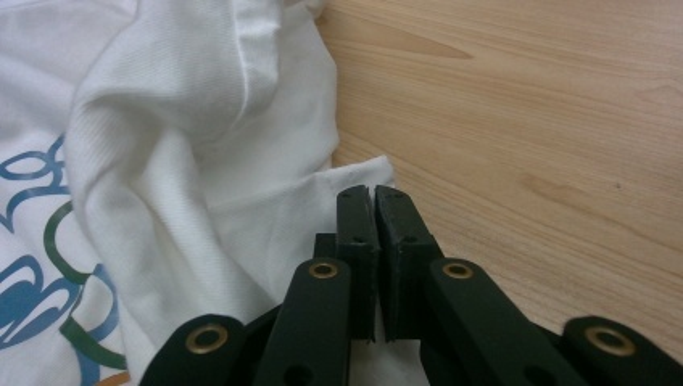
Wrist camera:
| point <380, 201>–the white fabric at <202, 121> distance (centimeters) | 6 |
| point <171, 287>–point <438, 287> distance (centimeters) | 6 |
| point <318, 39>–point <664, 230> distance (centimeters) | 14 |
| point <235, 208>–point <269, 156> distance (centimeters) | 2 |
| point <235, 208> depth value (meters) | 0.10 |
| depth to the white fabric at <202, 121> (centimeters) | 11 |
